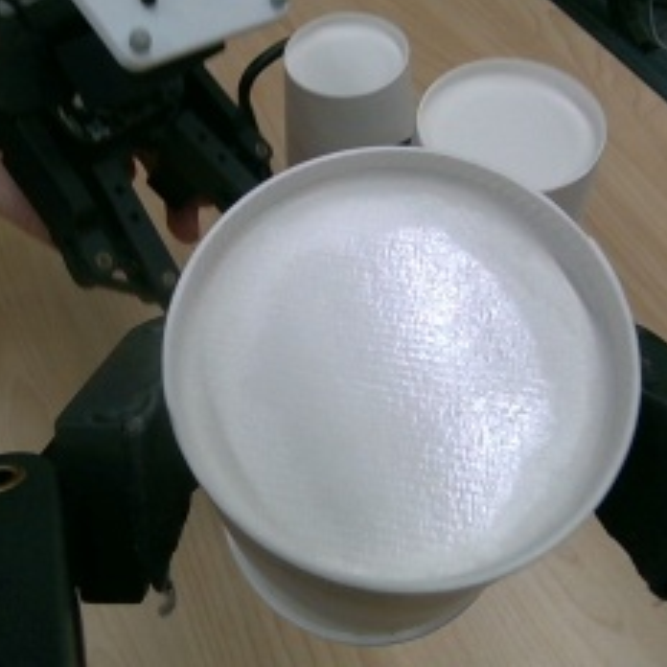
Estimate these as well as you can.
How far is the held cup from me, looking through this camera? 7.8 centimetres
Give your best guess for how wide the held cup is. 5.7 centimetres
